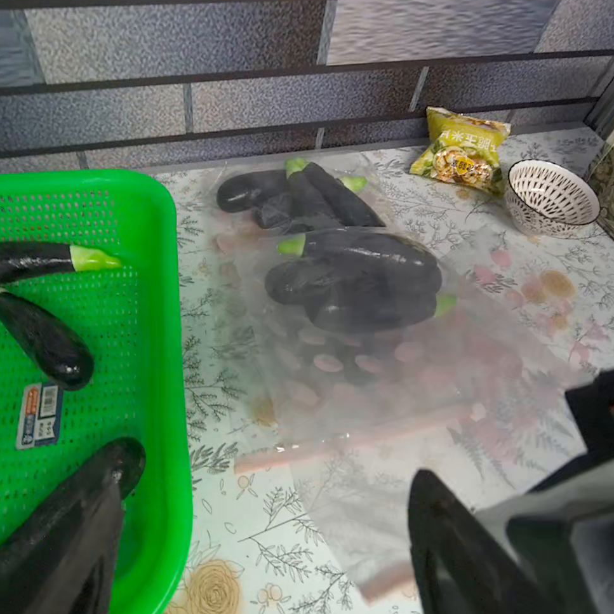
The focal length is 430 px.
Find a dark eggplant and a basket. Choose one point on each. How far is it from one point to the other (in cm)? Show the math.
Dark eggplant: at (246, 190), depth ~ 54.2 cm
Basket: at (551, 198), depth ~ 59.4 cm
Gap in the image plane ~ 42.0 cm
Depth gap = 59.4 - 54.2 = 5.2 cm
Total distance = sqrt(gap in the image plane**2 + depth gap**2) = sqrt(42.0**2 + 5.2**2) = 42.3 cm
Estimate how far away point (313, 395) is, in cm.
42.4
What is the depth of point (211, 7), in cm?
49.3
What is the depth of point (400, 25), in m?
0.58
